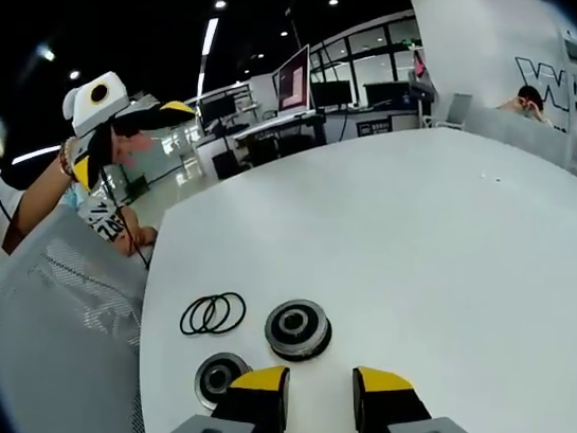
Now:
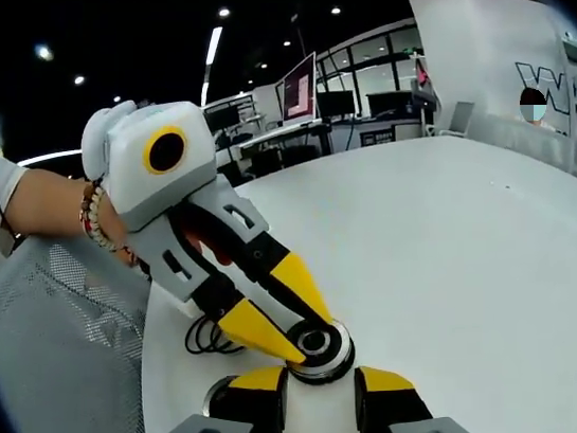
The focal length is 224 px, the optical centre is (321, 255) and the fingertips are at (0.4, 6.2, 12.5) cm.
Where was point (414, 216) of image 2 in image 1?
[402, 206]
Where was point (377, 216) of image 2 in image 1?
[366, 206]
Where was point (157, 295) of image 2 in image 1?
[153, 281]
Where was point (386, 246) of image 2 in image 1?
[373, 234]
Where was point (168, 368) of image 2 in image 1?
[164, 351]
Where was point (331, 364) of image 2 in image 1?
[309, 342]
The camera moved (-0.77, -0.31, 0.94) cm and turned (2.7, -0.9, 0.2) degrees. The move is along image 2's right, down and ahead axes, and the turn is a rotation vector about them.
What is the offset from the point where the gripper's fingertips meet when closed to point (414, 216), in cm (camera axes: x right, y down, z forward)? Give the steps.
Match in image 1: (402, 206)
Lens distortion: small
Corrected for the turn = (402, 206) rotated by (-2.7, 0.9, -0.2) degrees = (405, 216)
Parallax in x = 405 - 414 = -9 px, too small to triangulate
Estimated depth ≈ 25.8 cm
Right of the camera ≈ 11.5 cm
Down from the camera ≈ -4.8 cm
Offset = (right, down, depth) - fingertips = (11.5, -4.8, 25.8) - (0.4, 6.2, 12.5) = (11.1, -11.0, 13.3) cm
Between the fingers? no
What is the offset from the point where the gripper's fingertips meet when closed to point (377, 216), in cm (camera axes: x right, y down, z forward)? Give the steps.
Match in image 1: (366, 206)
Lens distortion: small
Corrected for the turn = (366, 206) rotated by (-2.7, 0.9, -0.2) degrees = (369, 217)
Parallax in x = 369 - 377 = -8 px, too small to triangulate
Estimated depth ≈ 27.0 cm
Right of the camera ≈ 6.9 cm
Down from the camera ≈ -4.9 cm
Offset = (right, down, depth) - fingertips = (6.9, -4.9, 27.0) - (0.4, 6.2, 12.5) = (6.5, -11.1, 14.5) cm
Between the fingers? no
